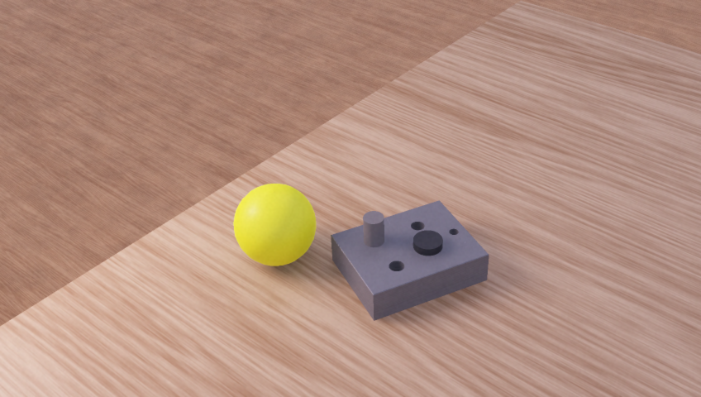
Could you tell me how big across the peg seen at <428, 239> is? 2 cm
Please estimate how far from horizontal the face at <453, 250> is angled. 0°
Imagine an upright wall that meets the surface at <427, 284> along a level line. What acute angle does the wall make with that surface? 0°
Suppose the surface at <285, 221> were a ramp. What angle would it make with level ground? 50°
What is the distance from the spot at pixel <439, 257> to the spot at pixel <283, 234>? 12 cm
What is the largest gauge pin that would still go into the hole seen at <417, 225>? 1 cm
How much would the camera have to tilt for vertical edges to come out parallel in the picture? 37°
